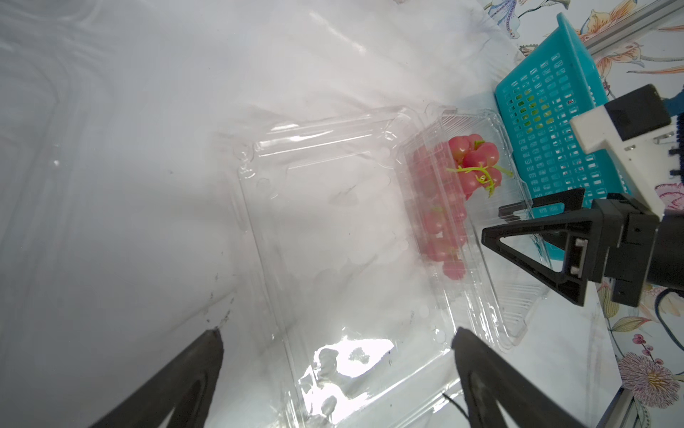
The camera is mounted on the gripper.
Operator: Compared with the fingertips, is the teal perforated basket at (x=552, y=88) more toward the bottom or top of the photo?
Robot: top
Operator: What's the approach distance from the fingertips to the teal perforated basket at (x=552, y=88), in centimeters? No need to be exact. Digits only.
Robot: 31
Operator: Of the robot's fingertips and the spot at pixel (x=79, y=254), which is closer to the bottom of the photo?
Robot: the robot's fingertips
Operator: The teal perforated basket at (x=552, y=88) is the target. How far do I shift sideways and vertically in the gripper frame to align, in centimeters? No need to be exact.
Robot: right 30 / up 8
